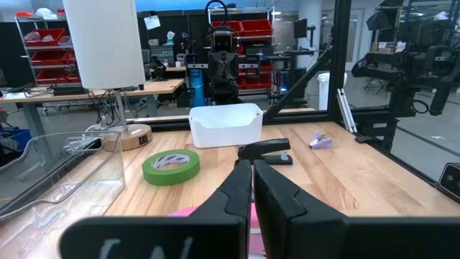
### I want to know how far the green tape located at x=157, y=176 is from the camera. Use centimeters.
I'd say 45.1cm.

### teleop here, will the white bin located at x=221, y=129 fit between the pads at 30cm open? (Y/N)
Y

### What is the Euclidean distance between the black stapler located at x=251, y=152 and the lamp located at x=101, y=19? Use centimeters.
Somewhere around 45.3cm.

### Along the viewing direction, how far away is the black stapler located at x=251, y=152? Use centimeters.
Looks like 52.1cm.

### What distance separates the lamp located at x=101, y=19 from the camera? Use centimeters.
About 52.1cm.

